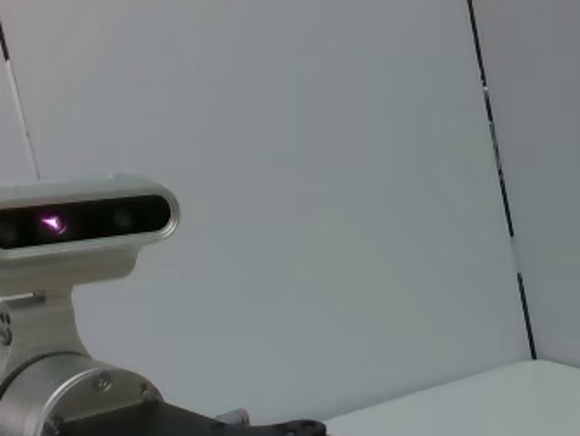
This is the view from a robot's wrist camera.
### Depth to pixel 176,109, please.
(a) 74.9 inches (b) 34.8 inches
b

### How far is pixel 505,386 away from pixel 424,262?
(a) 5.3 inches (b) 10.1 inches
a

### From the camera's point of view, is pixel 424,262 more than 70 inches away?
(a) Yes (b) No
b

### Find the depth of pixel 380,91.
(a) 65.6 inches (b) 36.7 inches
b

